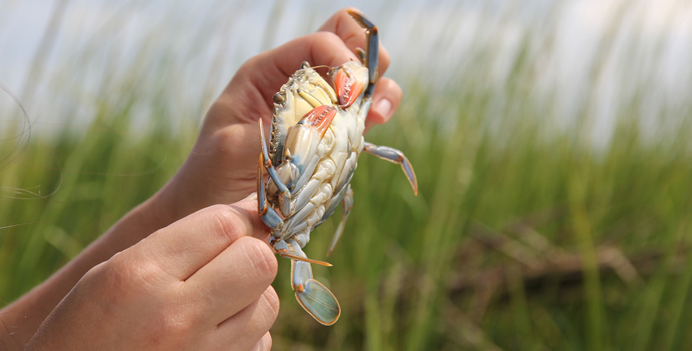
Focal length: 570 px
1. What's the z-distance of the crab at pixel (318, 163) from the camera (centimetres)? Just the number.
25.1
